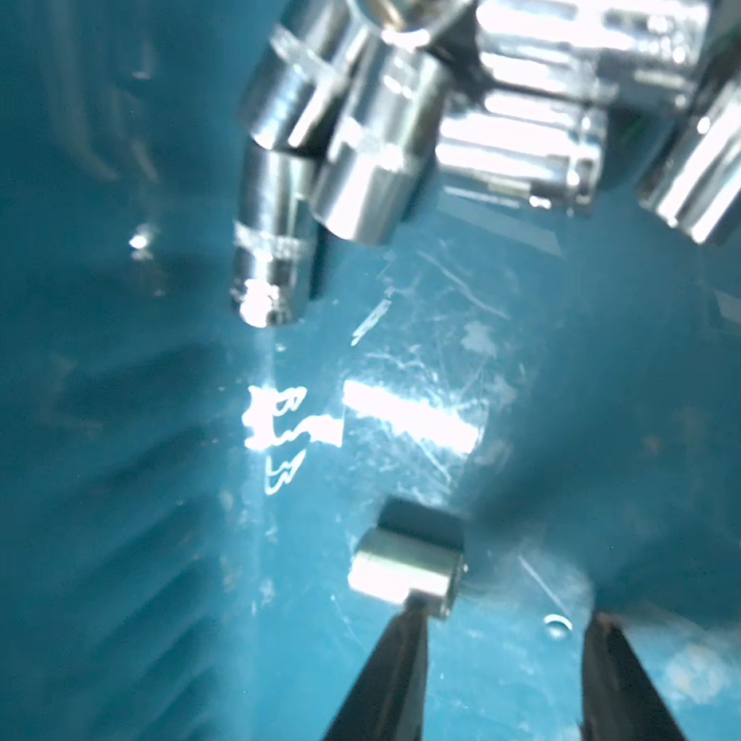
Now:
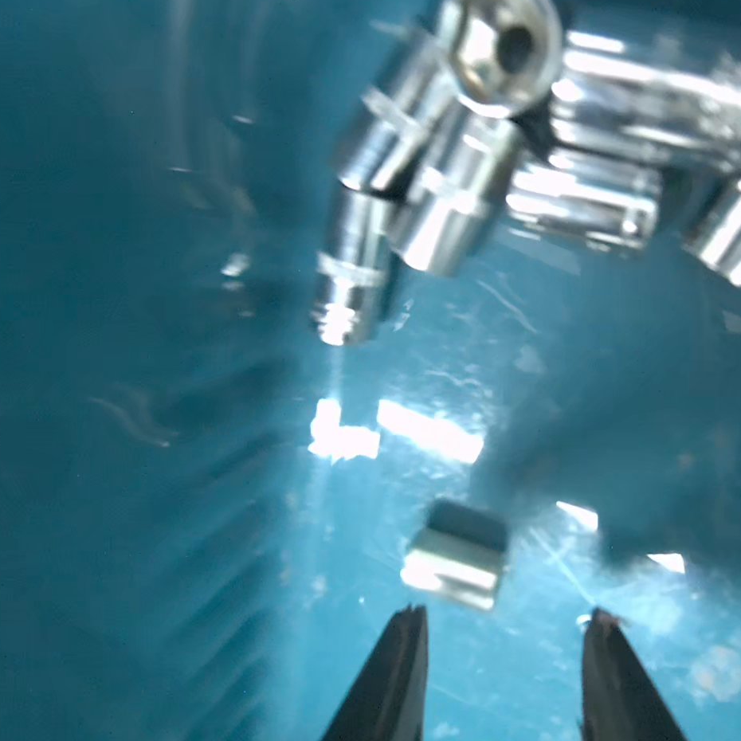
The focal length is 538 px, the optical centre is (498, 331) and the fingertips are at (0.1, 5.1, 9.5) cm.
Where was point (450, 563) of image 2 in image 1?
[401, 565]
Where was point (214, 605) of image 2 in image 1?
[150, 611]
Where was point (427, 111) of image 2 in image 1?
[344, 54]
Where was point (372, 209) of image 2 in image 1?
[289, 169]
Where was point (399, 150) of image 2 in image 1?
[315, 99]
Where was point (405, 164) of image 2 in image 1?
[322, 116]
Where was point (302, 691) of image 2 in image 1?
[256, 702]
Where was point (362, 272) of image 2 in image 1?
[283, 243]
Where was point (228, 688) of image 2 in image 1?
[173, 699]
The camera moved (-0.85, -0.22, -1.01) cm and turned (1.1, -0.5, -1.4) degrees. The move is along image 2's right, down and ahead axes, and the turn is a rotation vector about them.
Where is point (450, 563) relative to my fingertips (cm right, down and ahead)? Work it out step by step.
In image 1: (401, 565)
Lens distortion: small
With the camera's turn undone = (401, 565) rotated by (-1.1, 0.5, 1.4) degrees = (399, 575)
Shift in x = 399 − 450 = -51 px
Pixels from centre = 399 − 498 = -99 px
Depth = (focal length × move right − pixels from centre × move ahead) ÷ shift = (538 × (-0.85) − (-99) × (-1.01)) ÷ (-51) = (-457.3 − 99.99) ÷ (-51) = -557.29 ÷ (-51) = 10.9 cm
Right of the camera ≈ -1.0 cm
Down from the camera ≈ 4.4 cm
Offset = (right, down, depth) − fingertips = (-1.0, 4.4, 10.9) − (0.1, 5.1, 9.5) = (-1.1, -0.7, 1.4) cm
If I closed now, would that point be between the fingertips? no
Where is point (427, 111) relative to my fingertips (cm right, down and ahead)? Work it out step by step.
In image 1: (344, 54)
Lens distortion: small
With the camera's turn undone = (344, 54) rotated by (-1.1, 0.5, 1.4) degrees = (357, 64)
Shift in x = 357 − 427 = -70 px
Pixels from centre = 357 − 498 = -141 px
Depth = (focal length × move right − pixels from centre × move ahead) ÷ shift = (538 × (-0.85) − (-141) × (-1.01)) ÷ (-70) = (-457.3 − 142.41) ÷ (-70) = -599.71 ÷ (-70) = 8.6 cm
Right of the camera ≈ -1.1 cm
Down from the camera ≈ -3.3 cm
Offset = (right, down, depth) − fingertips = (-1.1, -3.3, 8.6) − (0.1, 5.1, 9.5) = (-1.2, -8.4, -0.9) cm
If I closed now, would that point be between the fingertips? no
